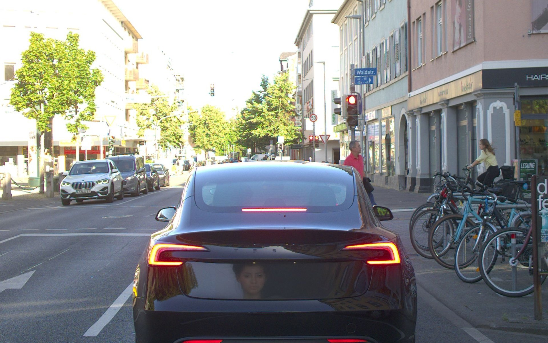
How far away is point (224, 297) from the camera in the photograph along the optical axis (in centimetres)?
574

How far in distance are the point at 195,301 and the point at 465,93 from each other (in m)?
25.9

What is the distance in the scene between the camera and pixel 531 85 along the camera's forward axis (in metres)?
26.8

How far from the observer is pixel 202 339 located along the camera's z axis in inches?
226

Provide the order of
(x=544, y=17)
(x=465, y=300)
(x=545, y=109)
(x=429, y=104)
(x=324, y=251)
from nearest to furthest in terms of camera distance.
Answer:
(x=324, y=251)
(x=465, y=300)
(x=544, y=17)
(x=545, y=109)
(x=429, y=104)

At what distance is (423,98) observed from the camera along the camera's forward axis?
38125 millimetres

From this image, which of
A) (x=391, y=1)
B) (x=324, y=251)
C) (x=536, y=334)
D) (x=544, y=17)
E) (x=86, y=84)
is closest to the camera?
(x=324, y=251)

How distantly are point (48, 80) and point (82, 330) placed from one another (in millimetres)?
36777

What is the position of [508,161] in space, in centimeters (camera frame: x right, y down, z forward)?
(548, -14, 2270)

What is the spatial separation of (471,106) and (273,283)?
25174 mm

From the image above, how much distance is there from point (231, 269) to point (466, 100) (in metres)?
26.0

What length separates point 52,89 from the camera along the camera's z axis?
4462cm

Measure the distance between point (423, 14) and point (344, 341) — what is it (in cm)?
3369

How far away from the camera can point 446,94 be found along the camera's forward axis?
33238 mm

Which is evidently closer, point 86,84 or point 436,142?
point 436,142

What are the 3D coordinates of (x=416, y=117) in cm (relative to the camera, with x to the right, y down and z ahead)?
(598, -205, 4041)

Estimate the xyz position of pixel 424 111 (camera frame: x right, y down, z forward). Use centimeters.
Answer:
(596, -220, 3834)

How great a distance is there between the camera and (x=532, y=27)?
88.2 feet

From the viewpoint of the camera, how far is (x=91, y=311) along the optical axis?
31.4 ft

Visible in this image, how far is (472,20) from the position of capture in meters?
29.6

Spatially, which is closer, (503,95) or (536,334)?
(536,334)

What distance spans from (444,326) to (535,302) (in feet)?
5.40

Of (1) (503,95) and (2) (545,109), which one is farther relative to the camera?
(2) (545,109)
